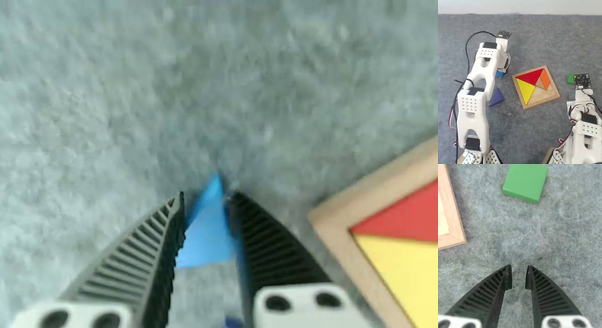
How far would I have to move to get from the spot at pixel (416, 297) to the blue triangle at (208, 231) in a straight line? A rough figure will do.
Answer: Just about 90 mm.
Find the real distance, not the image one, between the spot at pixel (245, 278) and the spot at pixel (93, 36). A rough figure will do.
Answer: Looks like 87 mm.
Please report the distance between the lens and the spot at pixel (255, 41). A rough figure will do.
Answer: Around 98 mm.
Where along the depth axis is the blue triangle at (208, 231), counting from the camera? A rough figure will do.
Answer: About 118 mm from the camera.
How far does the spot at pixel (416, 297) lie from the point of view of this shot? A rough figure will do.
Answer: 126 mm or so.
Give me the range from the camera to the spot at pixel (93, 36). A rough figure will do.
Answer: Somewhere near 97 mm.
